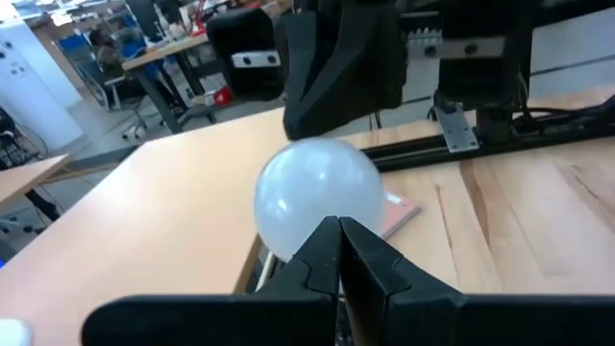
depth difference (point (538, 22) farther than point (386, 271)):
64.0 centimetres
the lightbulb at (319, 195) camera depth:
12.2 centimetres
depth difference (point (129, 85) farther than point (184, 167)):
288.2 centimetres
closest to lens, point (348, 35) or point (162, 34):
Point (348, 35)
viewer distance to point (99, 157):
341.9 centimetres
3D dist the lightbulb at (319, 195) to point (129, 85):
444.2 centimetres
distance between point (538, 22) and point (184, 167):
97.3 centimetres
